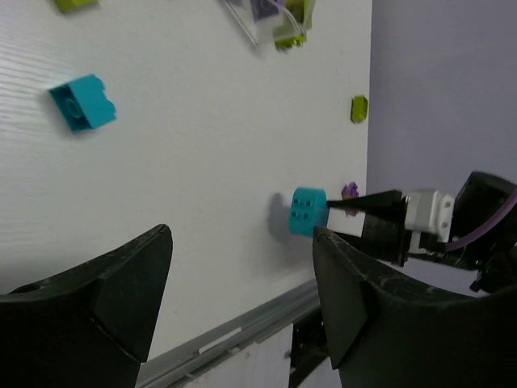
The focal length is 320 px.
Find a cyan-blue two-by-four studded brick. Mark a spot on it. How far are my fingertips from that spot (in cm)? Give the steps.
Where the fingertips would meet: pixel (240, 232), depth ≈ 14.9 cm
Cyan-blue two-by-four studded brick: pixel (309, 209), depth ≈ 39.1 cm
Forward = object depth - fingertip depth = 39.1 - 14.9 = 24.2 cm
Right of the fingertips ≈ 7.6 cm
Down from the fingertips ≈ -0.1 cm
Distance = sqrt(forward^2 + right^2 + down^2) = sqrt(24.2^2 + 7.6^2 + (-0.1)^2) = 25.4 cm
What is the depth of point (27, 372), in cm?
6.0
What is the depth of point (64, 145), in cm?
22.1
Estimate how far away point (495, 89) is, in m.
0.631
